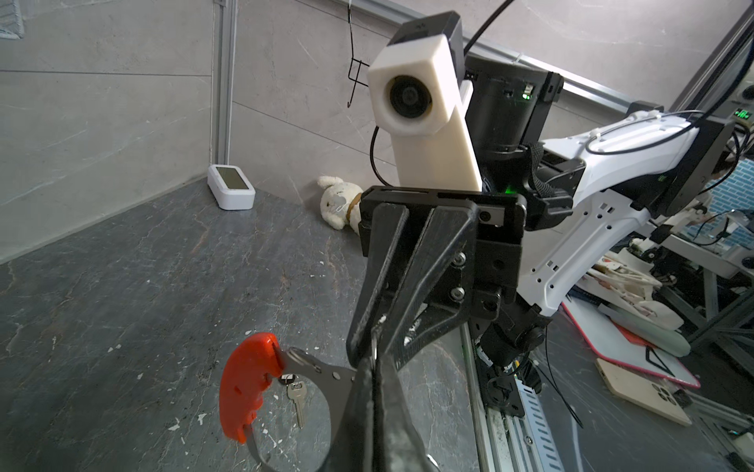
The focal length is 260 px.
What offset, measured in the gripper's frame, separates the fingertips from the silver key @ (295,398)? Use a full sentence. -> The end effector reaches the silver key @ (295,398) with its fingertips after moving 103 mm to the left, 260 mm down and 154 mm forward.
